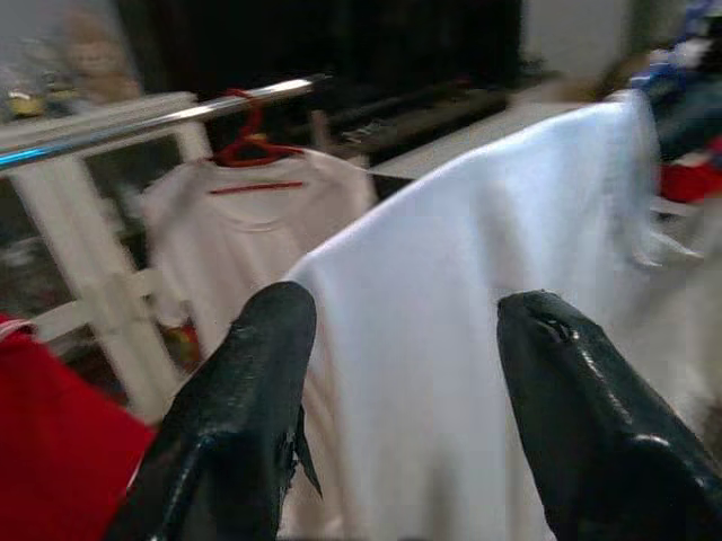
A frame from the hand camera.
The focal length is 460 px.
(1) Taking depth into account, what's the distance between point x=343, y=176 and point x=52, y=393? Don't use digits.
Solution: Forty-seven centimetres.
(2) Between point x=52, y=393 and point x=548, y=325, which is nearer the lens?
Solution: Point x=548, y=325.
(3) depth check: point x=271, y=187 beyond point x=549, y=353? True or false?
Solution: True.
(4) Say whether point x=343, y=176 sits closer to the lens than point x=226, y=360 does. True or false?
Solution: False.
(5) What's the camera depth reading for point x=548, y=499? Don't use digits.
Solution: Seven centimetres.
